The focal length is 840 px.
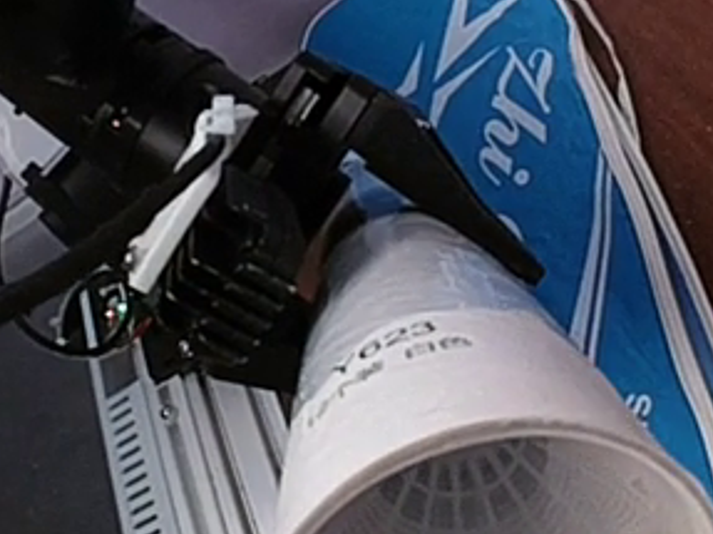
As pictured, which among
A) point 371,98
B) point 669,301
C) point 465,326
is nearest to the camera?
point 465,326

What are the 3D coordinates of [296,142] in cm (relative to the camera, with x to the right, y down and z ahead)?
(-1.8, -3.7, 25.1)

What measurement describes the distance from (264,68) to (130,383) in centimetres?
35.6

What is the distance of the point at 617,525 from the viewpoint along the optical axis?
0.435 feet

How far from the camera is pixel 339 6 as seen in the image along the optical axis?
27.91 inches

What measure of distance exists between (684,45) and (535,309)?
467 millimetres

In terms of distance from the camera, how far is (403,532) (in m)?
0.152

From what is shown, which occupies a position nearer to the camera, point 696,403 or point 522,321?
point 522,321

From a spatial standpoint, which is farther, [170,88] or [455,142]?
[455,142]

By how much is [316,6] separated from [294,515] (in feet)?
2.363

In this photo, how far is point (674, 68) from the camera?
0.549m

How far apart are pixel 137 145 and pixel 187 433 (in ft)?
1.023

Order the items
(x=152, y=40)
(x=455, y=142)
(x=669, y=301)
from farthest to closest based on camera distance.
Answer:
(x=455, y=142)
(x=669, y=301)
(x=152, y=40)

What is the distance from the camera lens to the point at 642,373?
43.1 cm

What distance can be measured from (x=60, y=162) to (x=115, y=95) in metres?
0.252

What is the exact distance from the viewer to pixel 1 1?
0.204 meters

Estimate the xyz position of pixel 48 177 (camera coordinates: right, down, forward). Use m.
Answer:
(-0.191, -0.055, 0.497)

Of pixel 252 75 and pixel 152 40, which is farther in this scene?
pixel 252 75

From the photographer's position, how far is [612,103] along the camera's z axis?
0.532 meters

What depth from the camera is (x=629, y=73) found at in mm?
564

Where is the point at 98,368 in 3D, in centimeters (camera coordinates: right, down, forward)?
(-19.0, 7.7, 60.2)

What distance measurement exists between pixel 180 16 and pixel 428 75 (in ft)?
0.815

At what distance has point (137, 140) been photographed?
264 millimetres
